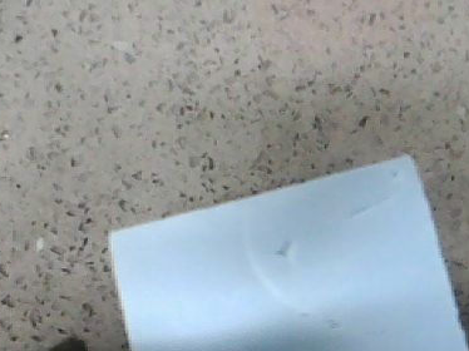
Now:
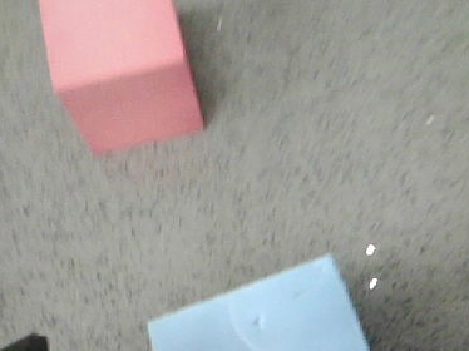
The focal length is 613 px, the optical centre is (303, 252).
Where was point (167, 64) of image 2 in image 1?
out of view
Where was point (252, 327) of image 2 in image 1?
moved
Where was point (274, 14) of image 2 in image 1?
out of view
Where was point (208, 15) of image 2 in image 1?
out of view
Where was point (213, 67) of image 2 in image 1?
out of view
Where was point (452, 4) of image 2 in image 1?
out of view
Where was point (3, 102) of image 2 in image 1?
out of view
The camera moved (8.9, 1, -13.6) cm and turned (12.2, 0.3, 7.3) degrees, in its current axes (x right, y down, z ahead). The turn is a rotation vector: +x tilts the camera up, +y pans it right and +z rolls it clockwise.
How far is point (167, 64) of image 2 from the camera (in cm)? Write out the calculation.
In image 1: out of view, so can't triangulate
Depth by eye ≈ 28.0 cm
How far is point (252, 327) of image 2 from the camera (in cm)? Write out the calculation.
In image 1: it moved, so can't triangulate
Depth by eye ≈ 18.2 cm
